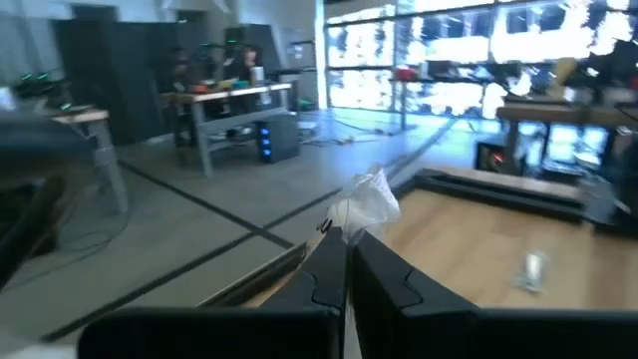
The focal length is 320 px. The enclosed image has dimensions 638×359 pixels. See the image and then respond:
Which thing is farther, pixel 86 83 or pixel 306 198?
pixel 86 83

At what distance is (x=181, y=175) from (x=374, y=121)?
3030 millimetres

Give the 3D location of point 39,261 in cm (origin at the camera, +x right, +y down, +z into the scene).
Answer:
(-192.3, 54.1, 217.9)

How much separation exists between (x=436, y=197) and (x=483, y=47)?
428.0 cm

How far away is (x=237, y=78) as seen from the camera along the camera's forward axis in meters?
3.910

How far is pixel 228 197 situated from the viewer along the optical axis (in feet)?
9.777

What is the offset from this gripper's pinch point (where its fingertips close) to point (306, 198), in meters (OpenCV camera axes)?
(-0.137, 0.125, 2.736)

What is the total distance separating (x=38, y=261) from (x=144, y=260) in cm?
76.4

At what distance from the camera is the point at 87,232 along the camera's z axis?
2532 mm

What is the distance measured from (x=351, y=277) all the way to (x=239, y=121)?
12.415 feet

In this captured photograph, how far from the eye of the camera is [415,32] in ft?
15.054

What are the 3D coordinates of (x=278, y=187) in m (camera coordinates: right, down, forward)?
(-0.411, 0.053, 3.140)

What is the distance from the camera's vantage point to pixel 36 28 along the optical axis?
3835 millimetres

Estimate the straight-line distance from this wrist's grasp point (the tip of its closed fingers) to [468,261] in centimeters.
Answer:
42.1

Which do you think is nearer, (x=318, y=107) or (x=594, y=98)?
(x=594, y=98)

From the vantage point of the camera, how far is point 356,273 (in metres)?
0.088

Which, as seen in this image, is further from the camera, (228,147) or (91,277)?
(228,147)

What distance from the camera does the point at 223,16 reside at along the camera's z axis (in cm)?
501.0

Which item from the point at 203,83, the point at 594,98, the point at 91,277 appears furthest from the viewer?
the point at 203,83

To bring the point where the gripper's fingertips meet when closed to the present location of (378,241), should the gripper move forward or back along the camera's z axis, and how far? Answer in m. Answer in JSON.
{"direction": "back", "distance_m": 0.018}

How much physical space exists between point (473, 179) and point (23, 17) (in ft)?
17.177

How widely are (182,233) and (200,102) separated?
164.1 centimetres

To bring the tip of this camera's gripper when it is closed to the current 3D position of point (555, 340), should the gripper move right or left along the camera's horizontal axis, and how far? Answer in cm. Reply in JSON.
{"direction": "right", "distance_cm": 1.6}

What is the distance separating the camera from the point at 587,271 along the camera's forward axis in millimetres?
429

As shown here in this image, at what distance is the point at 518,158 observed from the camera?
1825mm

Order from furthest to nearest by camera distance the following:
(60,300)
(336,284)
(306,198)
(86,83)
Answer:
1. (86,83)
2. (306,198)
3. (60,300)
4. (336,284)

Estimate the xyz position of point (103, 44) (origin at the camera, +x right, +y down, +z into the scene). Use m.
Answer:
(-2.870, -1.820, 4.206)
